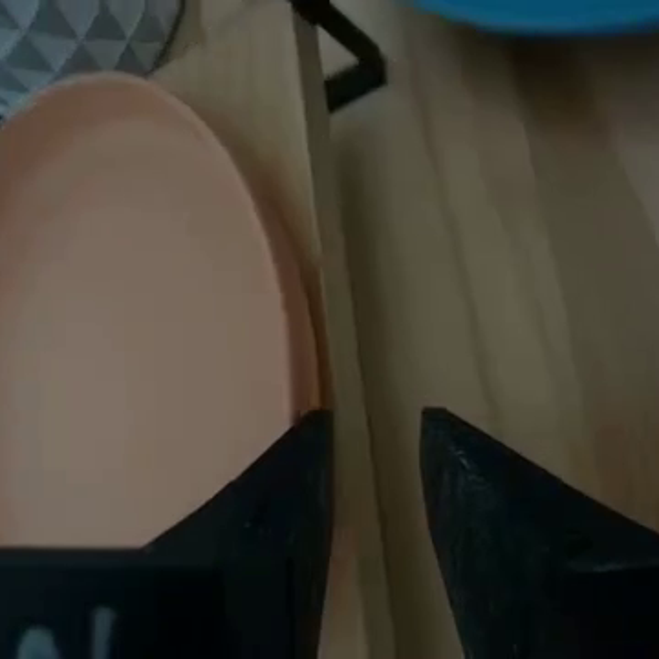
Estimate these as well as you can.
- Which way — right or left — should the gripper move to line up with the orange plate at pixel (107, 374)?
- left
- with the wooden board at pixel (246, 75) stationary, does the gripper need to move left to line up with it?
- yes
- Measured from the wooden board at pixel (246, 75), is the orange plate at pixel (107, 374) up or down in the camera frame?
- down
- do the fingertips undershoot the wooden board at pixel (246, 75) when the gripper goes 3 cm forward?
- yes
